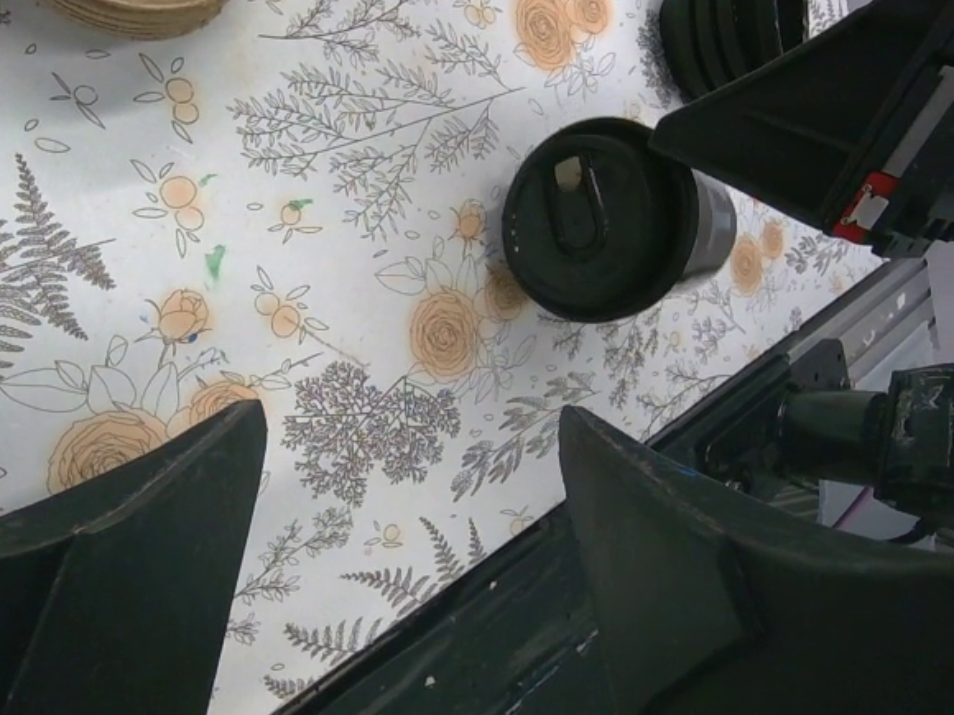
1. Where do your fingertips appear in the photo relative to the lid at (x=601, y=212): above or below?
below
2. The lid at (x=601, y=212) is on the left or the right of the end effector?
right
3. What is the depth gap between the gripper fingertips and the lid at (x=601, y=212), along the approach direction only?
14 centimetres
